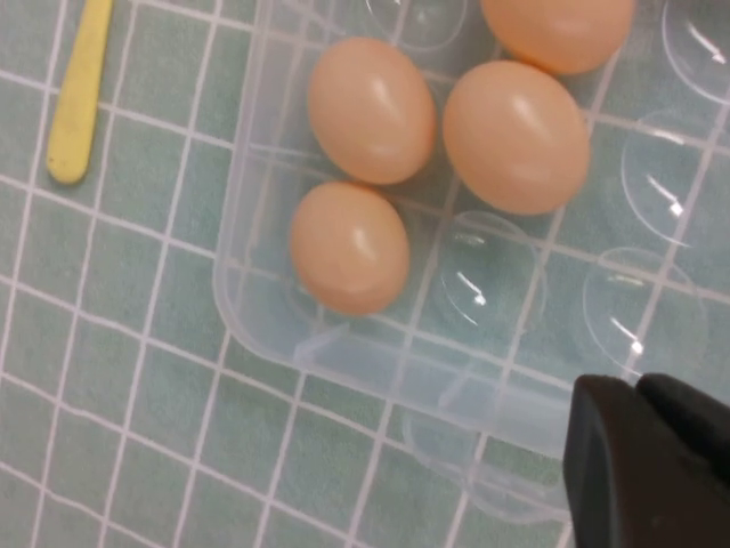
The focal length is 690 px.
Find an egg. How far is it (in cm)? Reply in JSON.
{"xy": [373, 119], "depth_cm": 22.5}
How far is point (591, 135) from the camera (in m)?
0.247
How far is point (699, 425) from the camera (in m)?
0.094
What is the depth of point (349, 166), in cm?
23.5
